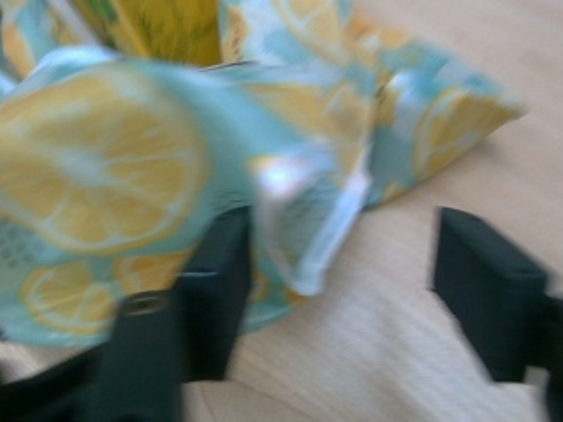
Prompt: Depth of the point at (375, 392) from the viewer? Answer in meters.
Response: Close to 0.132 meters.

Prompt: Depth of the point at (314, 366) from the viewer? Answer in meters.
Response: Close to 0.139 meters.

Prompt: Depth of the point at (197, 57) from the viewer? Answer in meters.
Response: Close to 0.176 meters.

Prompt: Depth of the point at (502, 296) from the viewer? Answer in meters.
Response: Close to 0.066 meters.

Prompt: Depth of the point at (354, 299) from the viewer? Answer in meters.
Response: Close to 0.148 meters.

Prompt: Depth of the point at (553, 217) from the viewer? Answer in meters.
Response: Close to 0.154 meters.

